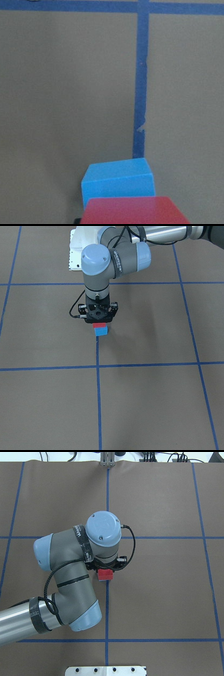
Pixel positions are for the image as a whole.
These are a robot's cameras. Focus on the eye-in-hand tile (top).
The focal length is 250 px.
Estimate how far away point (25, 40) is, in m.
0.22
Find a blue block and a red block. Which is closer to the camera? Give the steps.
Blue block: pixel (118, 182), depth: about 16.5 cm
Red block: pixel (134, 210), depth: about 13.6 cm
Compare the depths: 13.6 < 16.5
Closer to the camera: red block
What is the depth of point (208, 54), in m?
0.22
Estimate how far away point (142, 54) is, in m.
0.22
